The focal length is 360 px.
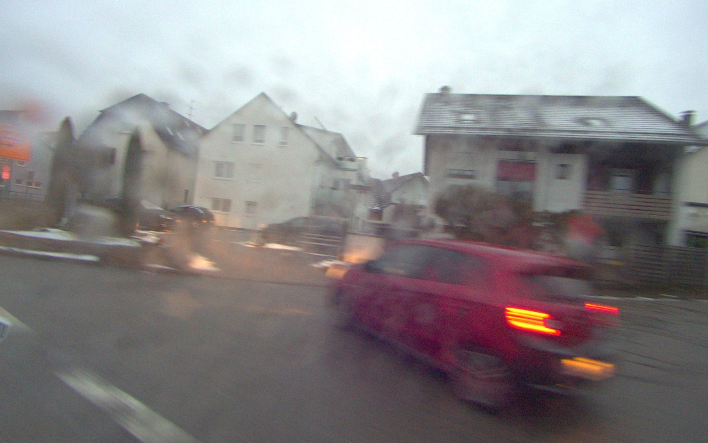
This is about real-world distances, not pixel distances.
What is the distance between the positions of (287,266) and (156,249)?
3.86 meters

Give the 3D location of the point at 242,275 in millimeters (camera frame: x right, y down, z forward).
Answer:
(-2879, 1086, 9291)

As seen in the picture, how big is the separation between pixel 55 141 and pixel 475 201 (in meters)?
15.5

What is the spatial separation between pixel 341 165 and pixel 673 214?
872 inches

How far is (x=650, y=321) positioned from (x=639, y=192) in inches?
532

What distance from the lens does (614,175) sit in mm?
19122

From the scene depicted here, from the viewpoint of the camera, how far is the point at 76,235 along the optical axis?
434 inches

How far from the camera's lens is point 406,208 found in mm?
39611

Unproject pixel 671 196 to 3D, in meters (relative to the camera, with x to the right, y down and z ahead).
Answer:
(14.98, -1.61, 17.23)

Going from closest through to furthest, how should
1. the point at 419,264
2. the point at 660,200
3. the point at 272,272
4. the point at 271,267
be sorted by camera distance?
the point at 419,264 < the point at 272,272 < the point at 271,267 < the point at 660,200

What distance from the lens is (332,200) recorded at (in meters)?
27.7

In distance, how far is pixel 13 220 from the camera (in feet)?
34.1

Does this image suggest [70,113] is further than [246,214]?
No

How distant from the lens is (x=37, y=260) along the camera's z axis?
318 inches

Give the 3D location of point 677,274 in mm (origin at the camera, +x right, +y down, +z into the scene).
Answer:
(13190, 1709, 14889)

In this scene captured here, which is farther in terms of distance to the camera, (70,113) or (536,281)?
(70,113)

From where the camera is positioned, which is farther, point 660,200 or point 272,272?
point 660,200

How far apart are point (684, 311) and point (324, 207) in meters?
23.4

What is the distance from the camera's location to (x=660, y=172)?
18.4 metres

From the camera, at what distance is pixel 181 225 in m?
20.7

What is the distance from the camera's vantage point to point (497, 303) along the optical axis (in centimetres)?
322

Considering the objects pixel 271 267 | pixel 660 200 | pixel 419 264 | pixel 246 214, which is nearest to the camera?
pixel 419 264

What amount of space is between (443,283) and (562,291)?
1097 millimetres
